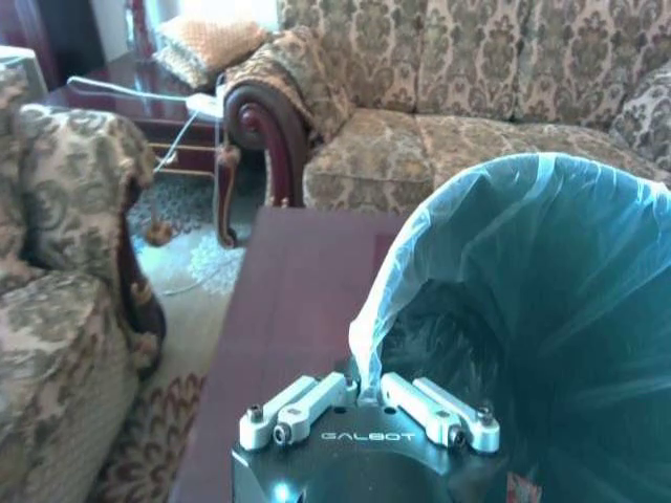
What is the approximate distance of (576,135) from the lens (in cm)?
171.8

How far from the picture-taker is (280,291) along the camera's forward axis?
2.610 feet

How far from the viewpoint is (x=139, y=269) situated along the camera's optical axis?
3.684ft

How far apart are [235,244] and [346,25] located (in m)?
1.00

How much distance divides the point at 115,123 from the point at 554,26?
6.406 ft

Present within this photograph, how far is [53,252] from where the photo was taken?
88.5 centimetres

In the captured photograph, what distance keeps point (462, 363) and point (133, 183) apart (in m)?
1.01

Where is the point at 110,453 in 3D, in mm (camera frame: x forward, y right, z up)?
(1051, -719, -463)

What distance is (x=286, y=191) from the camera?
4.814 ft

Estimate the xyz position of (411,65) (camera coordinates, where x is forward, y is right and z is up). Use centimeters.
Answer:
(177.5, 36.5, 74.3)

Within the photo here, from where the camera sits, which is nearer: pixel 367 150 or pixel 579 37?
pixel 367 150

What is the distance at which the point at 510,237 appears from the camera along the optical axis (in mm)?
267

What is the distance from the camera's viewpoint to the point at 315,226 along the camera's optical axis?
1000 millimetres

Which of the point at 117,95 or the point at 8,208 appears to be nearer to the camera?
the point at 8,208

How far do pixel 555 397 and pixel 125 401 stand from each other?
1164 millimetres

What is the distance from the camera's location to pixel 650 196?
22.4 centimetres

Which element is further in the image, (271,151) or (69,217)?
(271,151)
